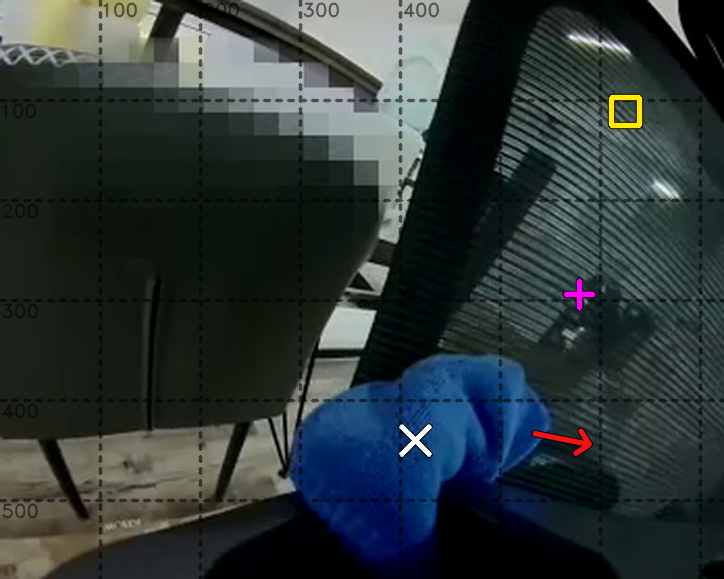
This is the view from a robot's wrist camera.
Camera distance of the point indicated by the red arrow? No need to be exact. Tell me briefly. 0.17 m from the camera.
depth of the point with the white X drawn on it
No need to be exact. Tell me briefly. 0.07 m from the camera.
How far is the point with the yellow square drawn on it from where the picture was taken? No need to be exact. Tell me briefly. About 0.13 m.
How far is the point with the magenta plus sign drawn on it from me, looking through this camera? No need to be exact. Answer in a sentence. It's roughly 0.15 m from the lens.
